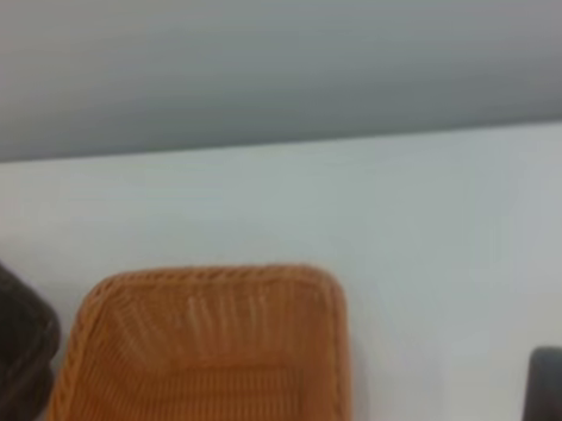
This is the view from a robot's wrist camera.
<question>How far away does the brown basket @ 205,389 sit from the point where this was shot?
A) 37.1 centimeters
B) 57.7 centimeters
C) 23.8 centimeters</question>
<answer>B</answer>
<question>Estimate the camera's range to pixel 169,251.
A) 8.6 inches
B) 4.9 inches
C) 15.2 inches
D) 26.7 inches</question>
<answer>D</answer>
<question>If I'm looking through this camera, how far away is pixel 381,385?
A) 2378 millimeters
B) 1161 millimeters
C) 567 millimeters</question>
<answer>C</answer>
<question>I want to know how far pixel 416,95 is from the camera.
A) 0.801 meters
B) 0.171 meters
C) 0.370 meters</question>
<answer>A</answer>
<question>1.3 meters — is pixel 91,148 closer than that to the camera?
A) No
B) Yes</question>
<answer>B</answer>
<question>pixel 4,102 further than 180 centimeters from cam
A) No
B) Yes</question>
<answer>A</answer>
